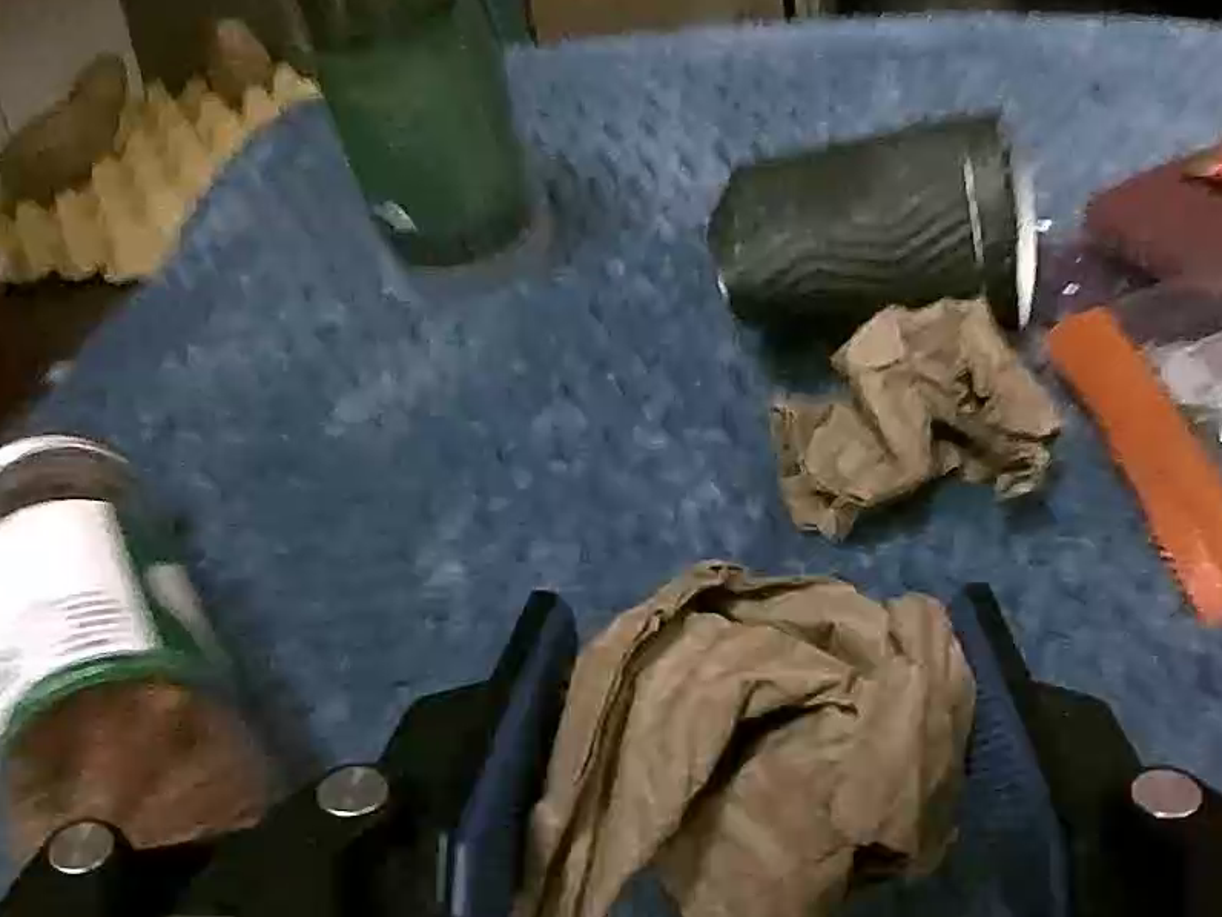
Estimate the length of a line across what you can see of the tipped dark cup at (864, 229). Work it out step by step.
Real size: about 7.8 cm
Opposite edges: (708, 239), (1036, 220)
Apparent size = sqrt((1036 - 708)^2 + (239 - 220)^2) = 329 px
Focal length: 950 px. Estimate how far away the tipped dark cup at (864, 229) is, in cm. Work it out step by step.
Depth = focal length * real size / apparent size = 950 * 7.8 / 329 = 22.5 cm
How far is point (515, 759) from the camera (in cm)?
8.6
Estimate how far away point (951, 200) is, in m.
0.213
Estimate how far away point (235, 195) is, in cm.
37.4
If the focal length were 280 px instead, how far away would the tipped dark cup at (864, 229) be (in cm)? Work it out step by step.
Depth = focal length * real size / apparent size = 280 * 7.8 / 329 = 6.6 cm
